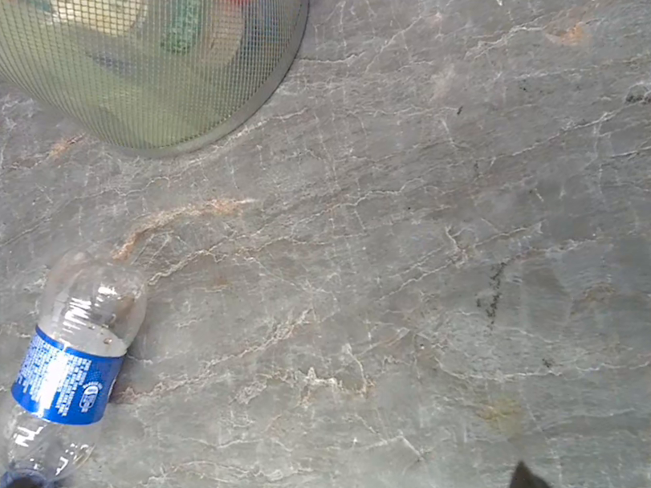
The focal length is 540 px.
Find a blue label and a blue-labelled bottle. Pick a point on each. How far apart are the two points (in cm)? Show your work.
Blue label: pixel (65, 382), depth ≈ 31.6 cm
Blue-labelled bottle: pixel (59, 432), depth ≈ 34.3 cm
Difference across the image ≈ 4.1 cm
Depth difference = 34.3 - 31.6 = 2.7 cm
Total distance = √(difference across the image² + depth difference²) = √(4.1² + 2.7²) = 4.9 cm
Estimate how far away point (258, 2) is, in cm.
33.5
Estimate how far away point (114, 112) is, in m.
0.34
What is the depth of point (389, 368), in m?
0.30
